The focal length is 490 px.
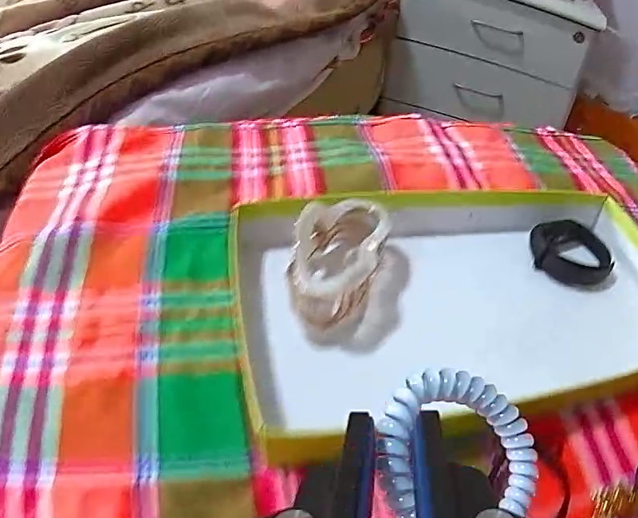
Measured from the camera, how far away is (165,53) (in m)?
0.540

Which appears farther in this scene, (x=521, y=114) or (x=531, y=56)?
(x=521, y=114)

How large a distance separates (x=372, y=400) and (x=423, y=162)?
8.43 inches

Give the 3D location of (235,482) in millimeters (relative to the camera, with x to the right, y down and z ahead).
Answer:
(-39, 97, 198)

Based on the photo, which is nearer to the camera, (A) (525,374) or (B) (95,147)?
(A) (525,374)

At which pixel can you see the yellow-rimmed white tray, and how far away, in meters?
(478, 334), 0.266 meters

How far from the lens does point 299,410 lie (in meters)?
0.225

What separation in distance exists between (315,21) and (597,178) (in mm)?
459

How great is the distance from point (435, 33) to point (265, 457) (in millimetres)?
905

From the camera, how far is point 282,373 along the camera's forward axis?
0.240 metres

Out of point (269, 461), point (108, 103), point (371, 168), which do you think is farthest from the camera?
point (108, 103)

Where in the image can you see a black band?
(574, 250)

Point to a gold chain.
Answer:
(610, 509)

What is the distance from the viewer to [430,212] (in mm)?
318

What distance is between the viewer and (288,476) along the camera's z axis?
202 mm

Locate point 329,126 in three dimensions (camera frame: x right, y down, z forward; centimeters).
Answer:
(0.7, -11.6, 41.9)

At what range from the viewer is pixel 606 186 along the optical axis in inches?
15.75

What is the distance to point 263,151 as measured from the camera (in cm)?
38.3

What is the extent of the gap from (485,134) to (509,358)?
25.1cm

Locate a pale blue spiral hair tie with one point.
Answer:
(510, 429)

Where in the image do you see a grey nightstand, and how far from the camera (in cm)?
(494,47), 85.5 cm

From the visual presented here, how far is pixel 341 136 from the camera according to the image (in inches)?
15.85
